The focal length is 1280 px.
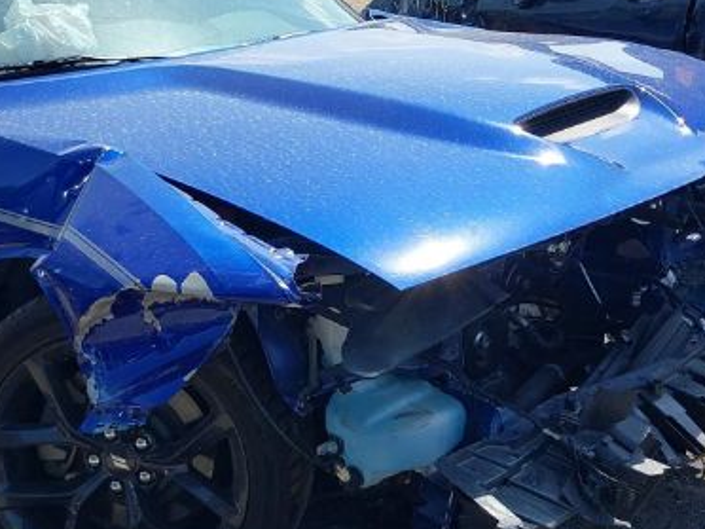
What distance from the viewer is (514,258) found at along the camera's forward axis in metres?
3.00

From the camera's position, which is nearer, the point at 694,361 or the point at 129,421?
the point at 129,421

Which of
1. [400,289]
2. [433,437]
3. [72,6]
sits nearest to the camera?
[400,289]

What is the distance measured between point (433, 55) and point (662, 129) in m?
0.65

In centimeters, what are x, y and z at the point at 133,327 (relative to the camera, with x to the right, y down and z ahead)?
(-42, 12, 245)

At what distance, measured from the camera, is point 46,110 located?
2.99 m

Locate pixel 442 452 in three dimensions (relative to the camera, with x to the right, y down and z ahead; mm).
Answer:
(183, 387, 2695)

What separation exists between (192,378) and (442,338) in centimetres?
54

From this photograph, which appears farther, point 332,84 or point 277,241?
point 332,84

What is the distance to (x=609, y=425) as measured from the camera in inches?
106

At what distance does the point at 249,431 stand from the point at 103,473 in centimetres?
43

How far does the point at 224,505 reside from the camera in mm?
2766

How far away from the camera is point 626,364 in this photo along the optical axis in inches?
122

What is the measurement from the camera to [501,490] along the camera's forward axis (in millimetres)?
2555

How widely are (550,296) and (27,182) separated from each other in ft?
4.32

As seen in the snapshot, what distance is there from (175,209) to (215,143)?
0.37 metres

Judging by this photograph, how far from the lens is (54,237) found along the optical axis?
2.66 metres

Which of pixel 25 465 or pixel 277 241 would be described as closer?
pixel 277 241

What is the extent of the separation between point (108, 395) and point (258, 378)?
1.13ft

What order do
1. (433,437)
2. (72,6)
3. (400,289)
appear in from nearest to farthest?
(400,289) < (433,437) < (72,6)

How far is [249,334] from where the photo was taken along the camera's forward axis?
8.76 ft

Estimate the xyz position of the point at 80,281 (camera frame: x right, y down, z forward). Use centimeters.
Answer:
(-53, 3, 246)

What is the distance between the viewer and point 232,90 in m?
3.13
